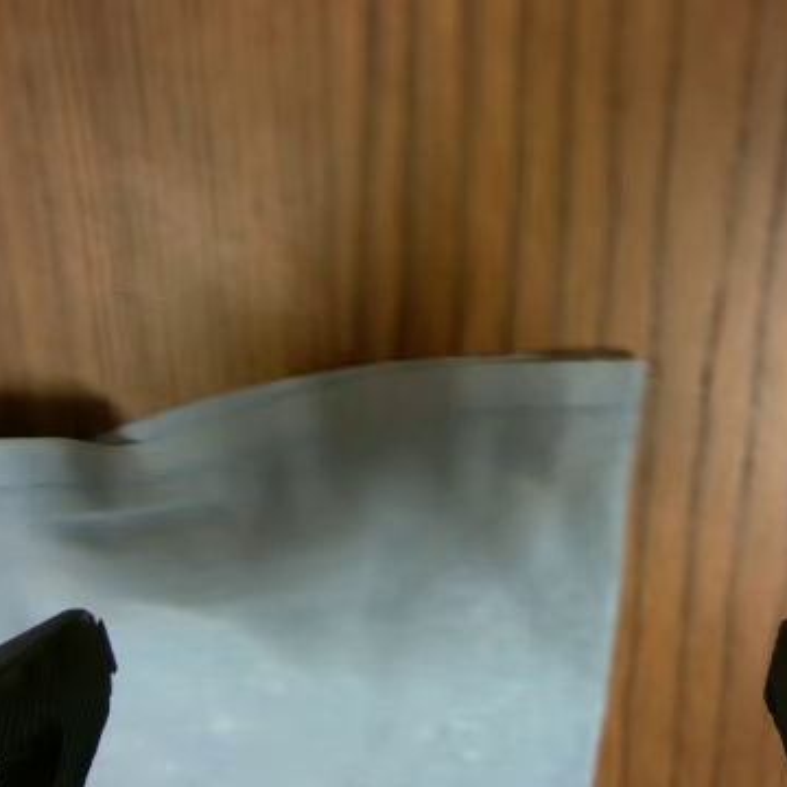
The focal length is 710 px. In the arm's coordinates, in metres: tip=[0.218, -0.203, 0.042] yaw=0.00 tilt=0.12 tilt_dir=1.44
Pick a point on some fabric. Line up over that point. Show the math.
Fabric: pixel (331, 538)
Going straight down, the gripper lands at: (436, 488)
Offset right in the picture ≈ -0.022 m
Offset up in the picture ≈ -0.011 m
Picture right, in the arm's axes = (cos(yaw), sin(yaw)) = (cos(0.00), sin(0.00)) = (1.000, 0.000)
Picture up, in the arm's axes = (-sin(yaw), cos(yaw)) = (0.000, 1.000)
Move = offset right × picture right + offset up × picture up = -0.022 × (1.000, 0.000) + (-0.011) × (0.000, 1.000) = (-0.022, -0.011) m
New position = tip + move = (0.218, -0.203) + (-0.022, -0.011) = (0.196, -0.214) m
Distance to move = √((-0.022)² + (-0.011)²) = 0.025 m
Lined up to begin with (within 0.02 m)? 0.025 ≥ 0.02, so no
